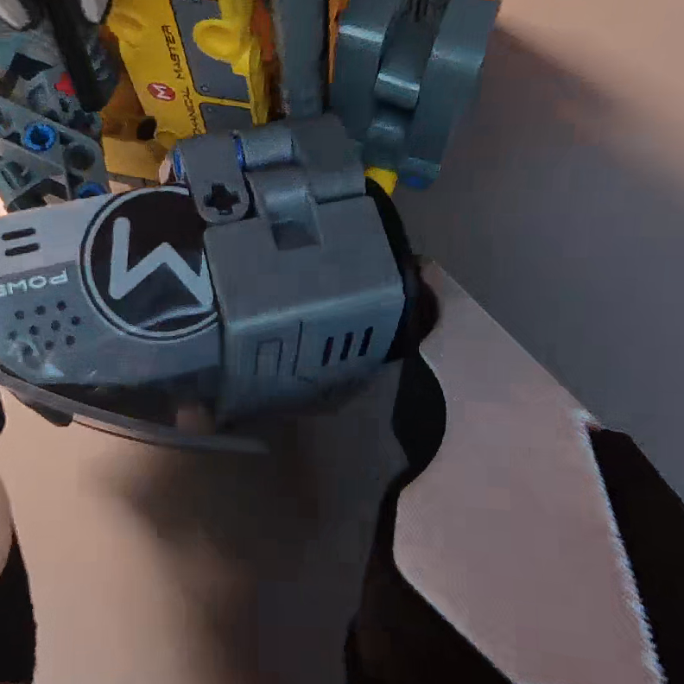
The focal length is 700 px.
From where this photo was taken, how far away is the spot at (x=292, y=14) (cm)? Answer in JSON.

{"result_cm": 10.2}

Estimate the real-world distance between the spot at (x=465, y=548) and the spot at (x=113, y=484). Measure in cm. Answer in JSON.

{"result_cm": 11.1}

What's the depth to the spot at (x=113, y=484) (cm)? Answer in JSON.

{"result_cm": 16.4}

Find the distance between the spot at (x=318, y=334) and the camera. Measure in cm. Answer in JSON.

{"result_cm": 9.8}

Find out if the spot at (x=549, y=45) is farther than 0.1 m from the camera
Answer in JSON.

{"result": true}

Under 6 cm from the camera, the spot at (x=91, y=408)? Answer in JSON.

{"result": false}

